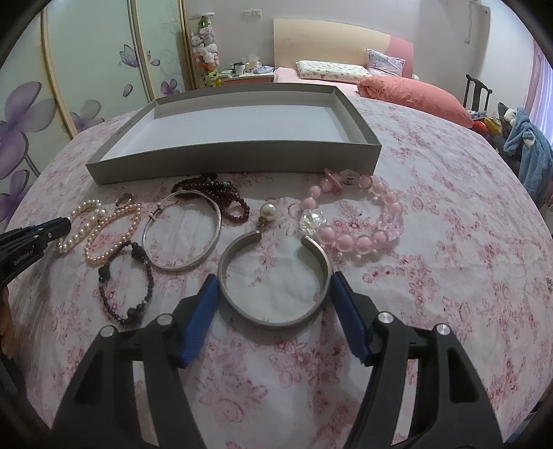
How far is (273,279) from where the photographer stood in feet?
0.418

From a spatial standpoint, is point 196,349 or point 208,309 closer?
point 196,349

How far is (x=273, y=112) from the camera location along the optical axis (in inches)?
11.06

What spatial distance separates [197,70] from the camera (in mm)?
1611

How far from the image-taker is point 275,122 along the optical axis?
25.8 cm

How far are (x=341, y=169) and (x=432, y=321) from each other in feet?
0.480

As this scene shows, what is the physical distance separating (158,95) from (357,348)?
1866 millimetres

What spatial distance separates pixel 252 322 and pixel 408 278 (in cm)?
10.6

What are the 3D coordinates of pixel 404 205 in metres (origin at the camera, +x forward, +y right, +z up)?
(0.164, 0.115, 0.018)

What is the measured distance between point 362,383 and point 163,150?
0.752 feet

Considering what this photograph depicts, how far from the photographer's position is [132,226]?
152 mm

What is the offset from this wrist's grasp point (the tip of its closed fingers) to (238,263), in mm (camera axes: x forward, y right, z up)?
(6, -25, 12)

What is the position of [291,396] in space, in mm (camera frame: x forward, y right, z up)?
(84, 8, -89)

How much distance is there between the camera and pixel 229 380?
0.090 m

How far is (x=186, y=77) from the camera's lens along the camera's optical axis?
163.1cm

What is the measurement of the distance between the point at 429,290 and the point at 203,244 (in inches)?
6.46

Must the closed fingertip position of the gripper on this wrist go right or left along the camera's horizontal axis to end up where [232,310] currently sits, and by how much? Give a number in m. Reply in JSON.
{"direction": "left", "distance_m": 0.026}

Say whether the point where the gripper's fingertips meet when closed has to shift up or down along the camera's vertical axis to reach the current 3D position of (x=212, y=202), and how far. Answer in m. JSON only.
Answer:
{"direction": "up", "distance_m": 0.055}

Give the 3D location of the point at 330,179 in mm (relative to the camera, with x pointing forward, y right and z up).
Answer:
(172, 46, 39)

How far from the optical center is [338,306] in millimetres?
97

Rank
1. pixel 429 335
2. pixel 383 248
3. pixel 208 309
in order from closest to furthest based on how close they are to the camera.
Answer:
pixel 429 335 → pixel 208 309 → pixel 383 248

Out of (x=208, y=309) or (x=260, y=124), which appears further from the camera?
(x=260, y=124)

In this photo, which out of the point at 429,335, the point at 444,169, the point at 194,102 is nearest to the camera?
the point at 429,335

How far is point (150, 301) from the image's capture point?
117mm

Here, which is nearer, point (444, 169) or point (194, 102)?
point (444, 169)

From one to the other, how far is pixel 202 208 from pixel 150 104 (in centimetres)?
28.8

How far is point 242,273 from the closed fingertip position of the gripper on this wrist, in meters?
0.023
